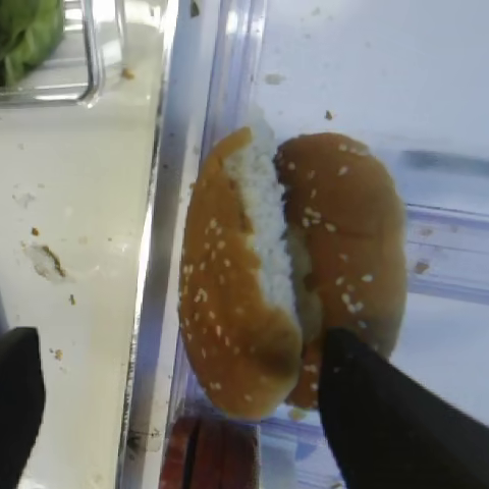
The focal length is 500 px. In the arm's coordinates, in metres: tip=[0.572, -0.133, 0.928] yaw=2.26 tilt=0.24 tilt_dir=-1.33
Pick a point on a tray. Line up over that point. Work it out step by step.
Tray: pixel (85, 65)
Going straight down, the gripper lands at: (199, 321)
Error right in the picture ≈ -0.064 m
Error up in the picture ≈ 0.072 m
Picture right, in the arm's axes = (cos(yaw), sin(yaw)) = (cos(2.26), sin(2.26)) = (-0.636, 0.772)
Picture up, in the arm's axes = (-sin(yaw), cos(yaw)) = (-0.772, -0.636)
Move = error right × picture right + error up × picture up = -0.064 × (-0.636, 0.772) + 0.072 × (-0.772, -0.636) = (-0.015, -0.095) m
Target = tip + move = (0.572, -0.133) + (-0.015, -0.095) = (0.557, -0.228) m
Distance to move = √((-0.015)² + (-0.095)²) = 0.096 m
Already lined up (within 0.02 m)? 0.096 ≥ 0.02, so no
